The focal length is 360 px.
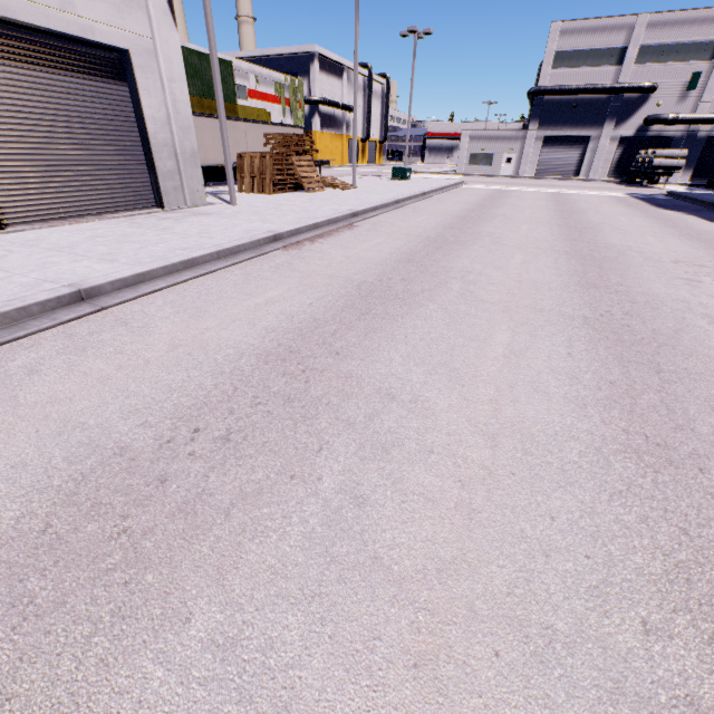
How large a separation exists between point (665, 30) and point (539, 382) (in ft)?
180

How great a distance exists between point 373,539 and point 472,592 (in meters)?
0.63

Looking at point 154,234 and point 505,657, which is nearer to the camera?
point 505,657

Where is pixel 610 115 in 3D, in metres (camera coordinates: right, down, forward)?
(28.68, -27.30, 40.34)

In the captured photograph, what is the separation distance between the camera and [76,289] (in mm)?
5312

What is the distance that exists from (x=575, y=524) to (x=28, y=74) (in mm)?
14766

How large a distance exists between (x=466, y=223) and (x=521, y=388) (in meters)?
11.0

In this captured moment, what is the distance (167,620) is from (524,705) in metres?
1.76

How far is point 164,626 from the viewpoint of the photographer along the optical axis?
183cm

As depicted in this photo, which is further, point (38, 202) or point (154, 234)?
point (38, 202)

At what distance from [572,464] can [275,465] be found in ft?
7.81

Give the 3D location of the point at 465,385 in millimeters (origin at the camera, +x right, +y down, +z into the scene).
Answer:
(1169, 306, 3836)

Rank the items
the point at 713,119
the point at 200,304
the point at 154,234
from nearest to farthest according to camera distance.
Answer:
the point at 200,304, the point at 154,234, the point at 713,119

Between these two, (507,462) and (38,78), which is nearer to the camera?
(507,462)

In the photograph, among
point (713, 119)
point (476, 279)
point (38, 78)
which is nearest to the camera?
point (476, 279)

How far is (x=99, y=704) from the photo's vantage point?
61.8 inches

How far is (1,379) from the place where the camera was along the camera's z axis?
3711mm

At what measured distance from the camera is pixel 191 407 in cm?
339

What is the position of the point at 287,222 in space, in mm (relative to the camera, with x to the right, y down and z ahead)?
(-2121, -4089, 10859)

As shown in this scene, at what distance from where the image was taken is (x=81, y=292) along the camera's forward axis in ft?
17.7

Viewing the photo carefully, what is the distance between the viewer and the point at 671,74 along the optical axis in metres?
37.3

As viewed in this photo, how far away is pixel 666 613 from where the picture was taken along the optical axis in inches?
76.6

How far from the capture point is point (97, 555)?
214 cm
